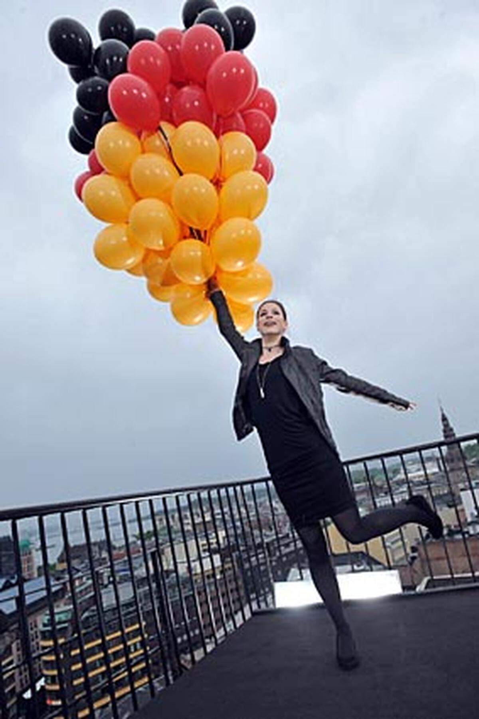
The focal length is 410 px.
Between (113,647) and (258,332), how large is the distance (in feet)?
4.93

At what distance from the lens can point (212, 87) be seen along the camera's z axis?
76.9 inches

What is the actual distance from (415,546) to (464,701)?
1811cm

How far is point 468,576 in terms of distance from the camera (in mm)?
6598

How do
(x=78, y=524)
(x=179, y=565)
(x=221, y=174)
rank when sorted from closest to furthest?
(x=78, y=524) < (x=221, y=174) < (x=179, y=565)

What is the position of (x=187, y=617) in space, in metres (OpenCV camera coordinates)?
(-0.28, 1.38, 2.21)

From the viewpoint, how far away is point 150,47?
196 centimetres

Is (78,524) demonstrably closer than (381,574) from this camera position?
Yes

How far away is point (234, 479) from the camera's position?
2910 millimetres

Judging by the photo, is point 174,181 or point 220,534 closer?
point 174,181

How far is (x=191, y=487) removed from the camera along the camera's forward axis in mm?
2457

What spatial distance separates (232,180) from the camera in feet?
6.42

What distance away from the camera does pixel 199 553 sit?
249cm

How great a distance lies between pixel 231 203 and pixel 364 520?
1494 mm

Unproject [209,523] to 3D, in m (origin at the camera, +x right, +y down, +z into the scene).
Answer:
(-0.20, 1.08, 2.73)

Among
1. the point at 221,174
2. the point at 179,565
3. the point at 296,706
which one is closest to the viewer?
the point at 296,706

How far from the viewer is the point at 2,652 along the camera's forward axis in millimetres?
1234

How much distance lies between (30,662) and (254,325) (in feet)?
5.40

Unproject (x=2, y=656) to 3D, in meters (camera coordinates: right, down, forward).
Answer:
(-0.70, 0.88, 1.22)

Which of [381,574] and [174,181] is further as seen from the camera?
[381,574]

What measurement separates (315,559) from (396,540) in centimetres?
1754

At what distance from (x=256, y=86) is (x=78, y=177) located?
1123mm

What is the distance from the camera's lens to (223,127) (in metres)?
2.14
